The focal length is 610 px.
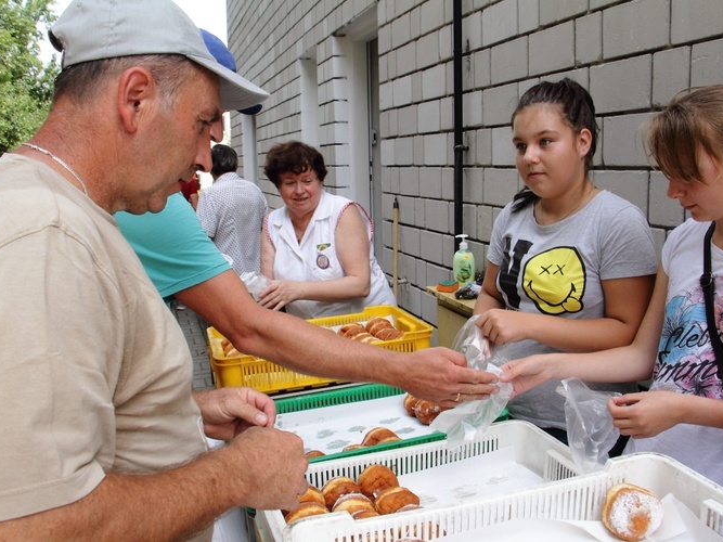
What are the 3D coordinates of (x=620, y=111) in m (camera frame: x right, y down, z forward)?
(1.26, -0.78, 2.94)

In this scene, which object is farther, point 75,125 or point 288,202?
point 288,202

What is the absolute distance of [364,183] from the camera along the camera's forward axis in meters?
7.75

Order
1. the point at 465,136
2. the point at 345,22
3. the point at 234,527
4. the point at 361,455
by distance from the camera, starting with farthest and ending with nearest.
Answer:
the point at 345,22, the point at 465,136, the point at 234,527, the point at 361,455

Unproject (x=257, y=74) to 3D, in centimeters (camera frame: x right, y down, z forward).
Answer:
(-226, -428, 1333)

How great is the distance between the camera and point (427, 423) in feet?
7.77

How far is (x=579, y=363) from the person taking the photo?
1966mm

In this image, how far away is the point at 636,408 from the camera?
1.55m

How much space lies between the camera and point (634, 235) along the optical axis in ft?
6.63

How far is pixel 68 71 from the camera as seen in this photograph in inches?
47.3

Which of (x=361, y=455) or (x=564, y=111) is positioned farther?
(x=564, y=111)

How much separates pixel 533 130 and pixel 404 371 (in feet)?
3.31

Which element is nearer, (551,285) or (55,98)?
(55,98)

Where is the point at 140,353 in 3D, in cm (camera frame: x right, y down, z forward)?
(-42, 16, 117)

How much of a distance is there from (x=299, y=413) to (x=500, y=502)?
1235mm

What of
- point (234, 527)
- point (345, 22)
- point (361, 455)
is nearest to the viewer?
point (361, 455)

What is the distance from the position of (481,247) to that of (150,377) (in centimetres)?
355

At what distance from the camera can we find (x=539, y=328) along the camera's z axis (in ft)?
6.82

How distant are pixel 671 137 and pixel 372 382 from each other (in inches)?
46.4

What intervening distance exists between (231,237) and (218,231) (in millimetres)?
119

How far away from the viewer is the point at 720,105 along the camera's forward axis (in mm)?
1621

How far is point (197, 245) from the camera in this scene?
2078 mm

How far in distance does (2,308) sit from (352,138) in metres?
6.99
